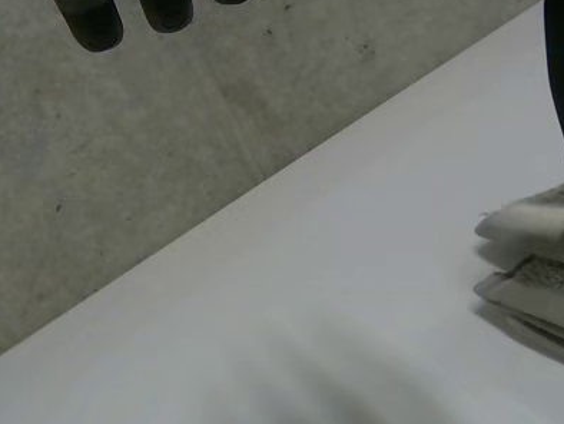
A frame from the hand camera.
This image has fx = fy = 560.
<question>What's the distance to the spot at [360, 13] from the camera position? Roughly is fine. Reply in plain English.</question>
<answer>Looking through the camera, the spot at [360, 13] is about 725mm away.</answer>
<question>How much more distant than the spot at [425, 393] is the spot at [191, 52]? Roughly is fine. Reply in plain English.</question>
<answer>The offset in depth of the spot at [191, 52] relative to the spot at [425, 393] is 387mm.</answer>
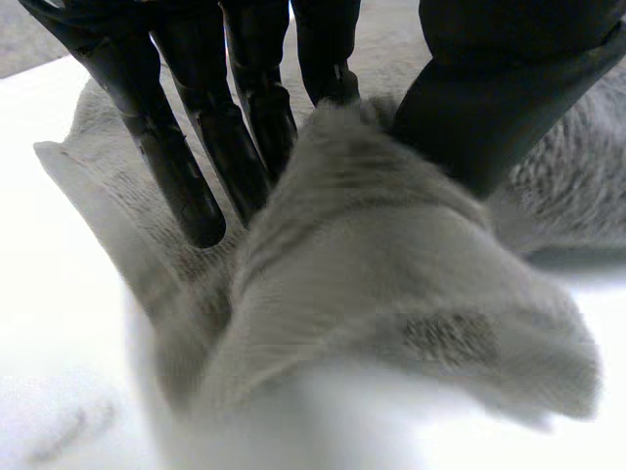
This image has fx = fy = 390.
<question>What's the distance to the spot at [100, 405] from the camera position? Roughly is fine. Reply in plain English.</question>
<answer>Looking through the camera, the spot at [100, 405] is about 124mm away.</answer>
